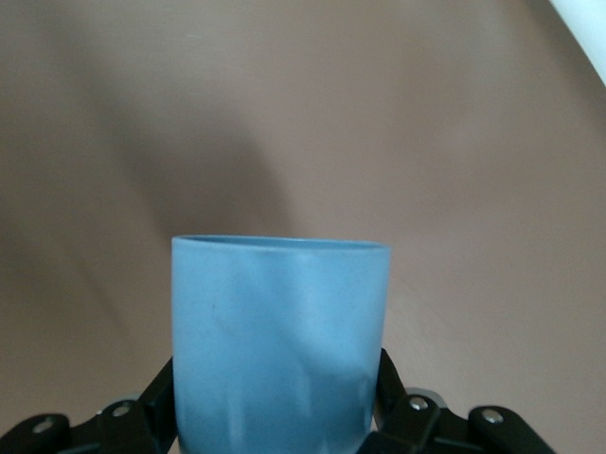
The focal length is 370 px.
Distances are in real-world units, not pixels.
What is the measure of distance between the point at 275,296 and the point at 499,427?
69 millimetres

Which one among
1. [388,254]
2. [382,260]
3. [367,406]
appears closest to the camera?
[367,406]

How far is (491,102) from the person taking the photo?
0.316 metres

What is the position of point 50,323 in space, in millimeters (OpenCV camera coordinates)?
(-214, 80, 305)

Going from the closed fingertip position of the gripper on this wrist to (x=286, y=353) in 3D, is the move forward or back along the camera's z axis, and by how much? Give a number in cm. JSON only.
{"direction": "back", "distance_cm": 6.4}

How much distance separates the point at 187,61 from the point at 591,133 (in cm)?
35.4

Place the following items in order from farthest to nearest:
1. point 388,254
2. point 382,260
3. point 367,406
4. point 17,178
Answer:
point 17,178, point 388,254, point 382,260, point 367,406

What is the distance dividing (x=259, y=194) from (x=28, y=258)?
0.201m

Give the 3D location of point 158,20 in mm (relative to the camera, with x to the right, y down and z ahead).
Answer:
(-125, -178, 309)

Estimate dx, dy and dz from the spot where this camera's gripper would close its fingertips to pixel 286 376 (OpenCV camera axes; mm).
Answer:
(6, -19, -62)

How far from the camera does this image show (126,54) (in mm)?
309

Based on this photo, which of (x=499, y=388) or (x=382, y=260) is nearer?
(x=382, y=260)

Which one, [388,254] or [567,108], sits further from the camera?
[567,108]

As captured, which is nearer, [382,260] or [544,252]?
[382,260]

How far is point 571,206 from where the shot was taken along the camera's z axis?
12.46 inches

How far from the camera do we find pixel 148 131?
308 millimetres

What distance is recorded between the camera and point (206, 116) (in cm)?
30.9

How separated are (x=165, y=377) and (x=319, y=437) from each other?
0.060 m

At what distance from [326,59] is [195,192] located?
6.25 inches

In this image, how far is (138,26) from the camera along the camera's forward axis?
0.309 metres

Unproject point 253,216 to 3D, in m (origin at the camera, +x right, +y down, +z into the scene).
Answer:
(-0.044, -0.010, 0.310)

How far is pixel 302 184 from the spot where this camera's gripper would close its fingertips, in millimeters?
177

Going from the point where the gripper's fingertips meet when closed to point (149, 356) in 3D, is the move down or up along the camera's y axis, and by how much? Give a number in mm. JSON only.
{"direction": "down", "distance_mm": 48}

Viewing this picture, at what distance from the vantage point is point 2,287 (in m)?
0.304

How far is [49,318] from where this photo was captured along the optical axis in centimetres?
30.5

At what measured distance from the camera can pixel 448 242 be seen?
1.035 ft

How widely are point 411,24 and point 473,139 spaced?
11.3 cm
